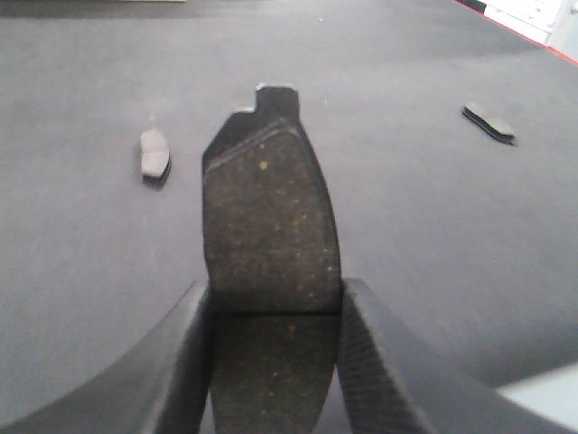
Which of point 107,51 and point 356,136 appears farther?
point 107,51

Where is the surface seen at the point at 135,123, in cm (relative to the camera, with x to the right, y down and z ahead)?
(-19.9, -10.6, 63.1)

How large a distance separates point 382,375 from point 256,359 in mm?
51

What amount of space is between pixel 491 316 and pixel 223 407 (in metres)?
0.373

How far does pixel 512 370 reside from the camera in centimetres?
39.5

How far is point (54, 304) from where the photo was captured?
15.52 inches

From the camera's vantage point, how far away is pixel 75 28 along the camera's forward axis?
0.894 m

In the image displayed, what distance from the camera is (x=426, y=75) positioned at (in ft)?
2.785

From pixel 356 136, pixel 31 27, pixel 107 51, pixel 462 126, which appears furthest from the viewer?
pixel 31 27

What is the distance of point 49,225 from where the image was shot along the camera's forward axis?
46.5 cm

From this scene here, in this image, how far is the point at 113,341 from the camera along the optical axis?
372mm

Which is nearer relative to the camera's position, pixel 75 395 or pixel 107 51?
pixel 75 395

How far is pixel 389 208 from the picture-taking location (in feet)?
1.739

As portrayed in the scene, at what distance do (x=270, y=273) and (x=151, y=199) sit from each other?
41.1 centimetres

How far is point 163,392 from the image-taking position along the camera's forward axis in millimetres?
75

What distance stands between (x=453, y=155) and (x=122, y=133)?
462 millimetres

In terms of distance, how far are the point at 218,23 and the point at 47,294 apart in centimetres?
75.1

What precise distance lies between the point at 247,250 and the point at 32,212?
0.437 meters

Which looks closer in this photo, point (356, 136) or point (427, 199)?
point (427, 199)

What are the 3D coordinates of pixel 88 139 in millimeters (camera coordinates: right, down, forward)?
(-248, -77, 591)

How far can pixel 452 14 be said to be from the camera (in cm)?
117.9

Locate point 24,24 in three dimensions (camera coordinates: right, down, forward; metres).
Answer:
(-0.498, -0.343, 0.886)

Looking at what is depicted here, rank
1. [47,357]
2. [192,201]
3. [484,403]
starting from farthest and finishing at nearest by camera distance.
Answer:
[192,201] > [47,357] > [484,403]
